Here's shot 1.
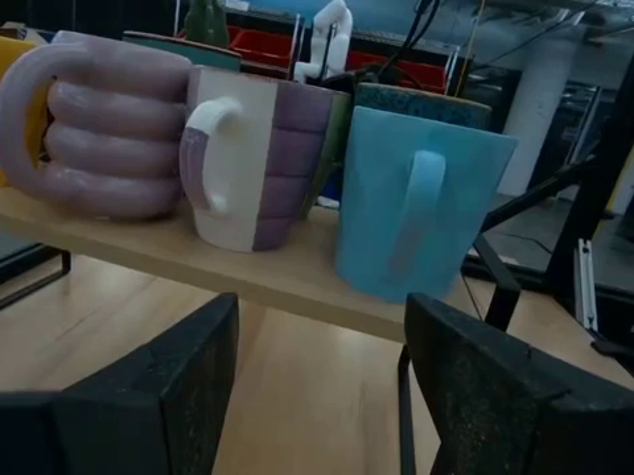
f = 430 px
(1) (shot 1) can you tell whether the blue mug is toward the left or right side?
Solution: Right
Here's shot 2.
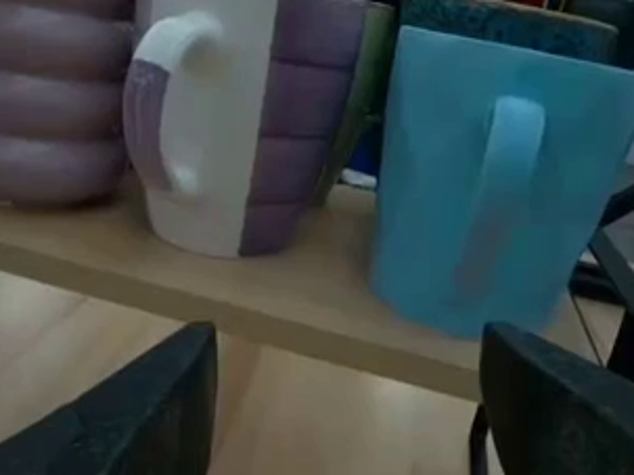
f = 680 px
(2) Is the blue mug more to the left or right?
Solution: Right
